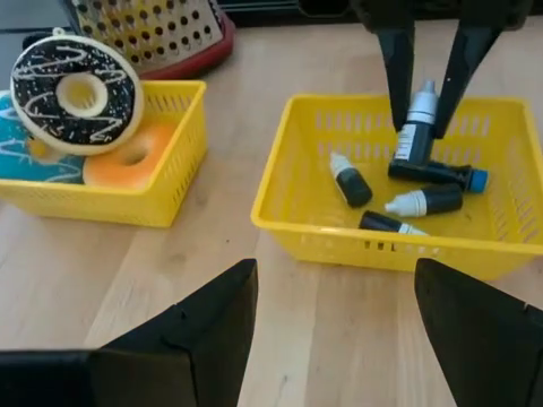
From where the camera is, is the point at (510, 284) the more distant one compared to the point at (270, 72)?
No.
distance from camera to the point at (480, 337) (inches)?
3 inches.
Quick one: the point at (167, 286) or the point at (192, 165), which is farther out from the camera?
The point at (192, 165).
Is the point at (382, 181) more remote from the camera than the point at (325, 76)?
No.
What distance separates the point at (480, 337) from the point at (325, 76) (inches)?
13 inches.
